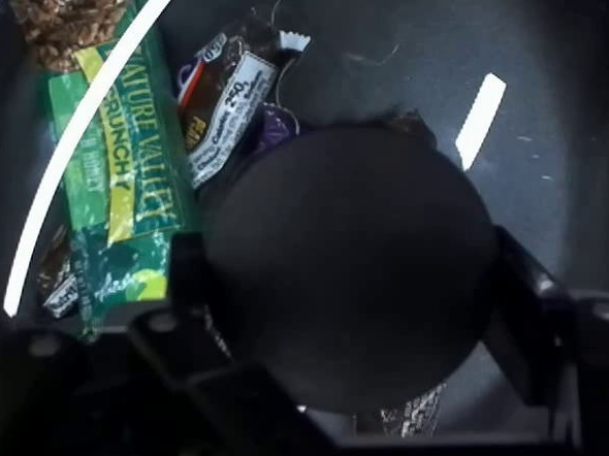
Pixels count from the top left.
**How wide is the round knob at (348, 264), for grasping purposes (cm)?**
5.4 cm

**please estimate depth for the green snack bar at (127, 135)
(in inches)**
9.1 in

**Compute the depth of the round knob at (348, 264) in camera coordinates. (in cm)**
14.6 cm

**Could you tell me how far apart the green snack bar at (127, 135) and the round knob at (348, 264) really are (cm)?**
10.5 cm

